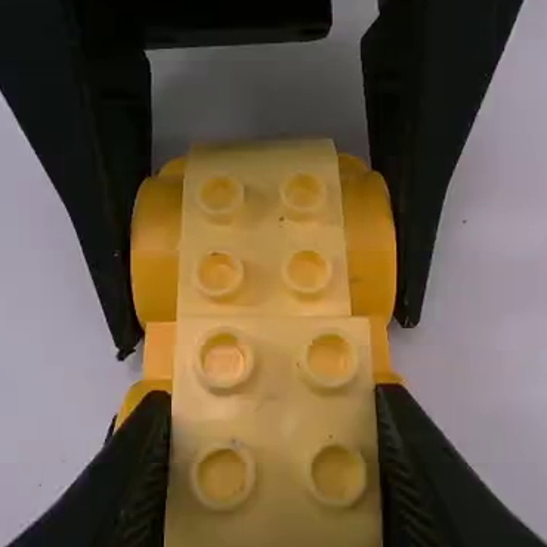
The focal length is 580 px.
What is the current distance between the fingertips and the pale yellow block near x=272, y=461 (cm)? Roughly is fine.
Answer: 1 cm
